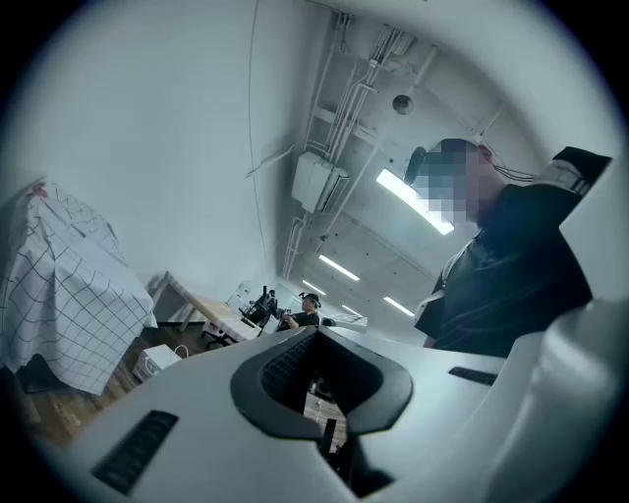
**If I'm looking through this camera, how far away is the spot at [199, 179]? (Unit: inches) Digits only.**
39.5

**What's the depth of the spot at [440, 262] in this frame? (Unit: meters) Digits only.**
2.752

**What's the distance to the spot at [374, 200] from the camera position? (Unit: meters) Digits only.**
2.592

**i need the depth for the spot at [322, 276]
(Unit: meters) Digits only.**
5.694

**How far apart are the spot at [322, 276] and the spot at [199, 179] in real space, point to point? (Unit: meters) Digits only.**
5.123

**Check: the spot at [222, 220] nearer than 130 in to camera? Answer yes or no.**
Yes

